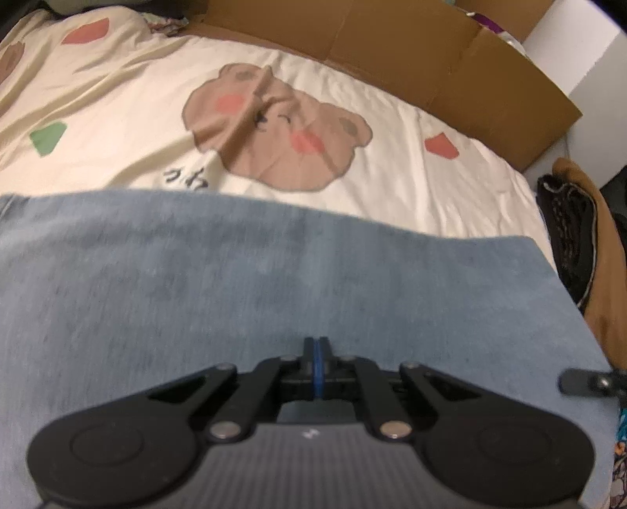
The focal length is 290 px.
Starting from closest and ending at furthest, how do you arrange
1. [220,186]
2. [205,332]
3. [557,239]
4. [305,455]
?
[305,455]
[205,332]
[220,186]
[557,239]

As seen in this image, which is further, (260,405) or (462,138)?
(462,138)

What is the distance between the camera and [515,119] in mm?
327

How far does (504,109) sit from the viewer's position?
31.9 cm

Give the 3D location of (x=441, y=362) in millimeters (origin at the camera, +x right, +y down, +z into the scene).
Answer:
(80, 66, 163)

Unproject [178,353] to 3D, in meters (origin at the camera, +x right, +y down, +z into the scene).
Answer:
(-0.062, 0.043, 0.114)

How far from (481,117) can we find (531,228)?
0.579ft

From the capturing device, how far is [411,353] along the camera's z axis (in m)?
0.161

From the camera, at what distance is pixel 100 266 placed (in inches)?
4.57

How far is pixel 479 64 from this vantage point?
278mm

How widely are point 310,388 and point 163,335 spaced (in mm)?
73

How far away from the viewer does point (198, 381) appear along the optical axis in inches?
3.01

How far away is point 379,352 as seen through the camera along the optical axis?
0.508 feet

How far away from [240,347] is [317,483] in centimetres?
9.7

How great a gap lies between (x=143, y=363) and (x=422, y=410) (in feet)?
0.368

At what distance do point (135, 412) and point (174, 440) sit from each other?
1.6cm

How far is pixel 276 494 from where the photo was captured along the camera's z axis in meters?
0.036

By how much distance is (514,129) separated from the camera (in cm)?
33.8

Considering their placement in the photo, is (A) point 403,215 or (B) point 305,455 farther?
(A) point 403,215

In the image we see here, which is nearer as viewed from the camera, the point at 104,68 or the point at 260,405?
the point at 260,405

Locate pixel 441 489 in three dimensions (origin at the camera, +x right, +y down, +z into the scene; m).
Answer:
(0.022, 0.040, 0.035)

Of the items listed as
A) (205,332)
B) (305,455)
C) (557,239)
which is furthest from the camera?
(557,239)

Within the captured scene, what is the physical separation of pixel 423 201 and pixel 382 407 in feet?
0.868
